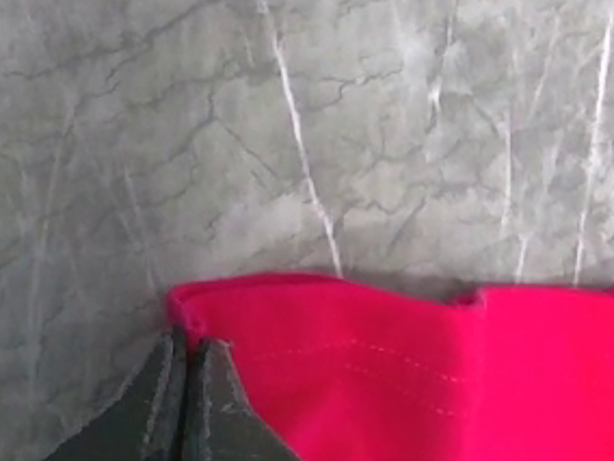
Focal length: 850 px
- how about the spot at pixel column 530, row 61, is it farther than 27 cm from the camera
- nope
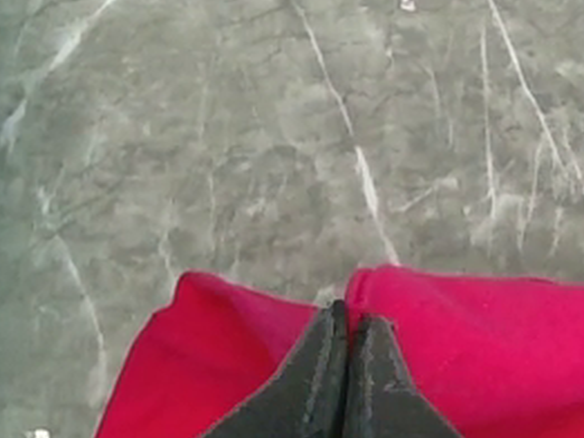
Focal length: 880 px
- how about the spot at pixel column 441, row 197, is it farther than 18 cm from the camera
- yep
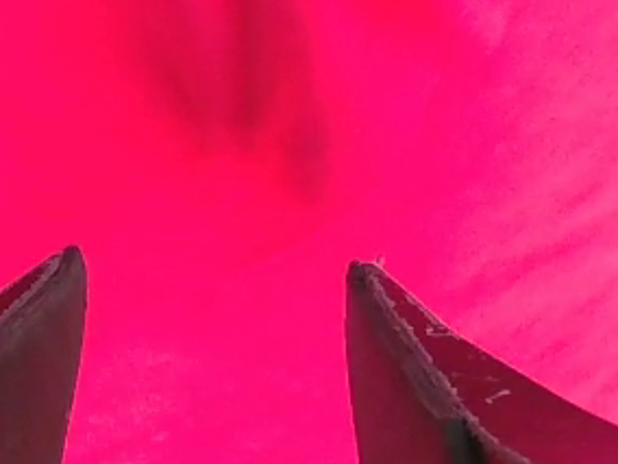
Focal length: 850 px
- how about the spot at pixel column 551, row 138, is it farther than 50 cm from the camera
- nope
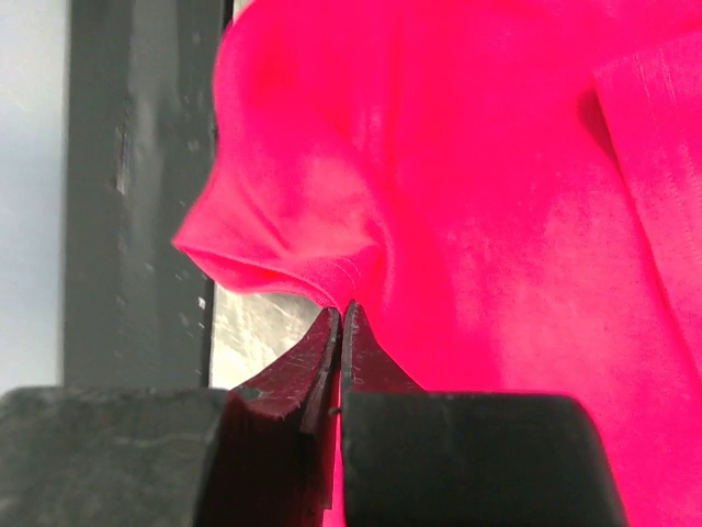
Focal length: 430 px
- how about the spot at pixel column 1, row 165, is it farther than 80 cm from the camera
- nope
